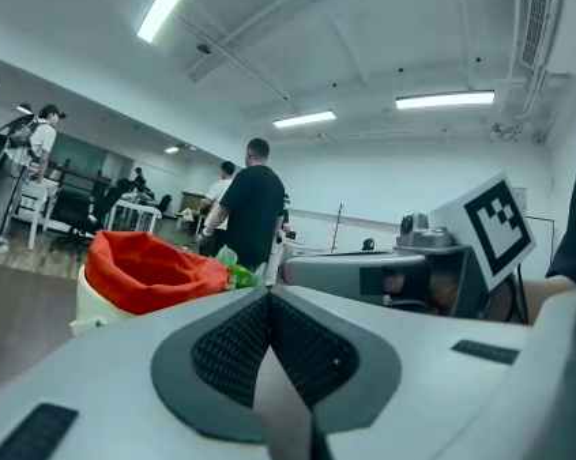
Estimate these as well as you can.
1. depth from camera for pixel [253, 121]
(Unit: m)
4.14
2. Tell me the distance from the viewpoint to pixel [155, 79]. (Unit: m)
2.54
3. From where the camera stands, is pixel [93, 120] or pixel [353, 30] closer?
pixel [353, 30]
